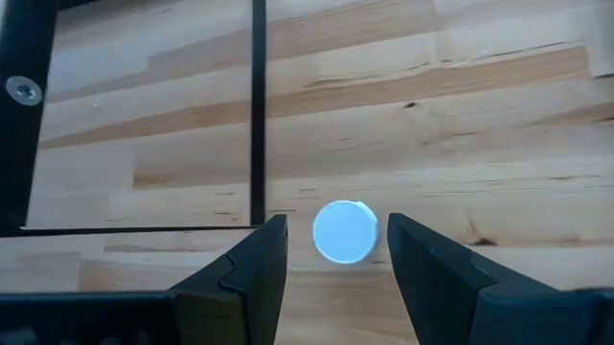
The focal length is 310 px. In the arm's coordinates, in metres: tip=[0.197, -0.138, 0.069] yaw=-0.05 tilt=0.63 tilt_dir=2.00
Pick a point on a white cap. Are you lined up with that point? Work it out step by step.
White cap: pixel (346, 234)
Spot straight below the gripper: (354, 226)
Gap right in the picture ~ -0.003 m
Gap up in the picture ~ -0.003 m
Picture right, in the arm's axes = (cos(yaw), sin(yaw)) = (cos(-0.05), sin(-0.05)) = (0.999, -0.050)
Picture up, in the arm's axes = (-sin(yaw), cos(yaw)) = (0.050, 0.999)
Move = gap right * picture right + gap up * picture up = -0.003 * (0.999, -0.050) + (-0.003) * (0.050, 0.999) = (-0.003, -0.003) m
Goal = tip + move = (0.197, -0.138) + (-0.003, -0.003) = (0.194, -0.141) m
Length of the move = sqrt((-0.003)**2 + (-0.003)**2) = 0.004 m
Lined up (within 0.02 m)? 0.004 < 0.02, so yes
